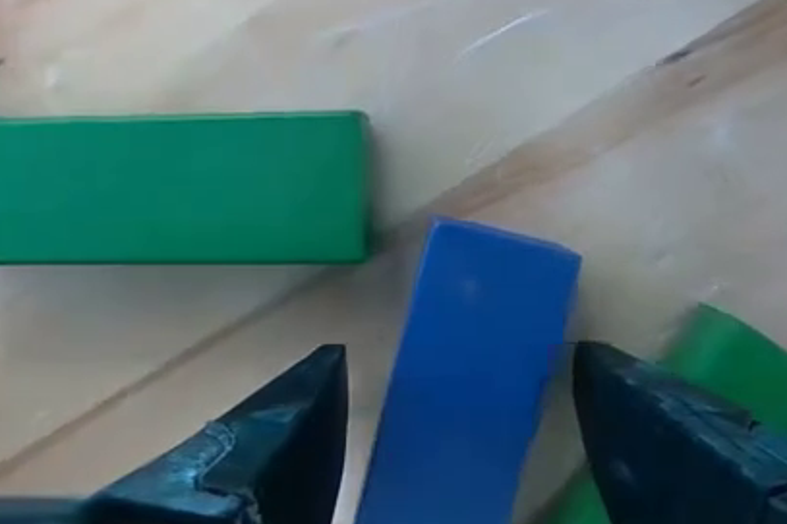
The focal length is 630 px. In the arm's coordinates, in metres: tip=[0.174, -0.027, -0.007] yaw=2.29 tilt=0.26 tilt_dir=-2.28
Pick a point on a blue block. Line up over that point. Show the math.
Blue block: pixel (455, 393)
Spot straight below the gripper: (471, 373)
Gap right in the image ≈ -0.003 m
Gap up in the image ≈ 0.001 m
Image right, in the arm's axes = (cos(yaw), sin(yaw)) = (cos(2.29), sin(2.29)) = (-0.659, 0.752)
Image up, in the arm's axes = (-sin(yaw), cos(yaw)) = (-0.752, -0.659)
Move = gap right × image right + gap up × image up = -0.003 × (-0.659, 0.752) + 0.001 × (-0.752, -0.659) = (0.001, -0.003) m
New position = tip + move = (0.174, -0.027) + (0.001, -0.003) = (0.175, -0.030) m
Length of the move = √(0.001² + (-0.003)²) = 0.003 m
Already lined up (within 0.02 m)? 0.003 < 0.02, so yes
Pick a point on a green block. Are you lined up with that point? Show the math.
Green block: pixel (749, 376)
Spot straight below the gripper: (471, 373)
Gap right in the image ≈ 0.042 m
Gap up in the image ≈ 0.003 m
Image right, in the arm's axes = (cos(yaw), sin(yaw)) = (cos(2.29), sin(2.29)) = (-0.659, 0.752)
Image up, in the arm's axes = (-sin(yaw), cos(yaw)) = (-0.752, -0.659)
Move = gap right × image right + gap up × image up = 0.042 × (-0.659, 0.752) + 0.003 × (-0.752, -0.659) = (-0.030, 0.030) m
New position = tip + move = (0.174, -0.027) + (-0.030, 0.030) = (0.144, 0.003) m
Length of the move = √((-0.030)² + 0.030²) = 0.042 m
Lined up (within 0.02 m)? 0.042 ≥ 0.02, so no
